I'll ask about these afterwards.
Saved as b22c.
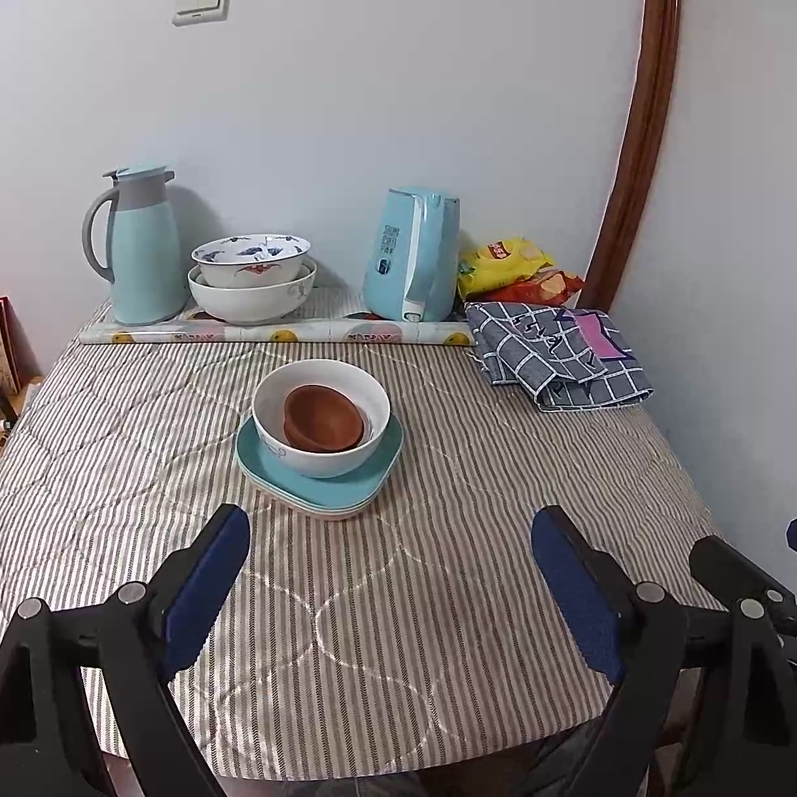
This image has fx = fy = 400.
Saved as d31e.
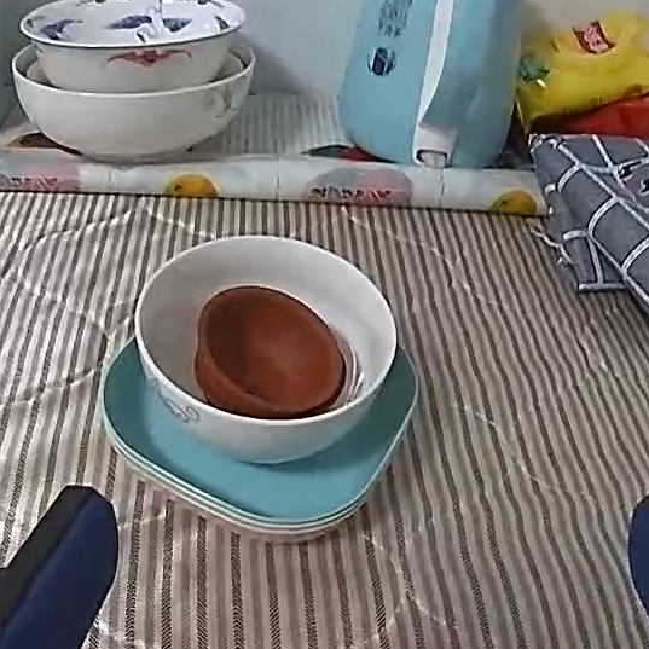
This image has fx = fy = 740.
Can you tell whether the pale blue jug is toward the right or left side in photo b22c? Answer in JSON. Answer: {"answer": "left"}
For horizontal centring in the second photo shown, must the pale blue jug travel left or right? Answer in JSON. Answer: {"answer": "left"}
